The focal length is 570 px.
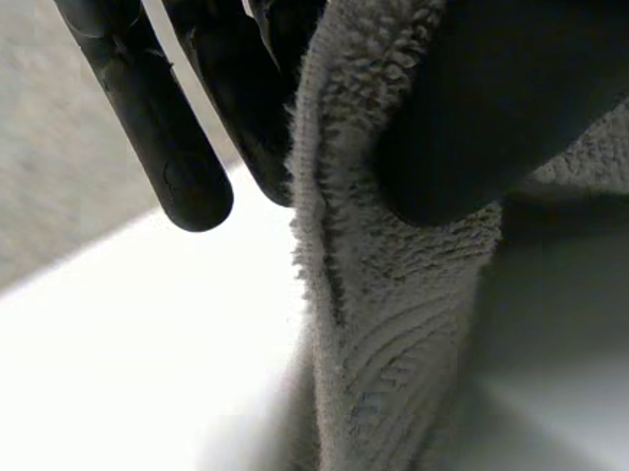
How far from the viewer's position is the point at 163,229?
0.573 metres

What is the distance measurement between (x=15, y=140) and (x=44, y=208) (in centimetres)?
7.2

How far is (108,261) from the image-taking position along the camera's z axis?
55.1cm

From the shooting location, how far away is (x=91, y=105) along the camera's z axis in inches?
23.59

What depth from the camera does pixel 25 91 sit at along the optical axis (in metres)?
0.575

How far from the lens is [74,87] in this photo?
590mm

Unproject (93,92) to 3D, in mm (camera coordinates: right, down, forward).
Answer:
(-228, -148, 597)

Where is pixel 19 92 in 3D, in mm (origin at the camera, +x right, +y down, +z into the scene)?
(-290, -141, 573)

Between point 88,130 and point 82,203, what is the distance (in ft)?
0.254

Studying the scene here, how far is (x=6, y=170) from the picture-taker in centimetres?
58.2

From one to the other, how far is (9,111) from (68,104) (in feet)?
0.175

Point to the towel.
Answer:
(372, 339)

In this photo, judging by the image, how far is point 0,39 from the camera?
559 mm

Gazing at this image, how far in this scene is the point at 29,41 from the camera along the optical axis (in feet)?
1.862
